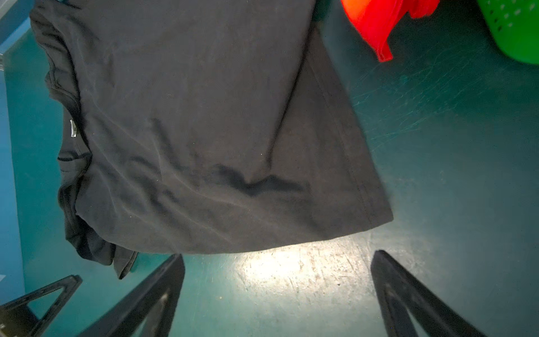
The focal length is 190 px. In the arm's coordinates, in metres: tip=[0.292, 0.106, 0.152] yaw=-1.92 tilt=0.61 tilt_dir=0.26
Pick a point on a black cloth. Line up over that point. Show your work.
Black cloth: pixel (216, 156)
Going straight down, the gripper lands at: (310, 207)
Offset right in the picture: about -0.130 m
Offset up in the picture: about 0.059 m
Picture right, in the arm's axes = (cos(yaw), sin(yaw)) = (cos(-1.92), sin(-1.92)) = (-0.342, -0.940)
Picture up, in the arm's axes = (-sin(yaw), cos(yaw)) = (0.940, -0.342)
Move = offset right * picture right + offset up * picture up = -0.130 * (-0.342, -0.940) + 0.059 * (0.940, -0.342) = (0.100, 0.102) m
Goal = tip + move = (0.292, 0.106) + (0.100, 0.102) = (0.392, 0.208) m
Distance to move = sqrt(0.100^2 + 0.102^2) = 0.143 m
Lined up to begin with (within 0.02 m)? 0.143 >= 0.02, so no
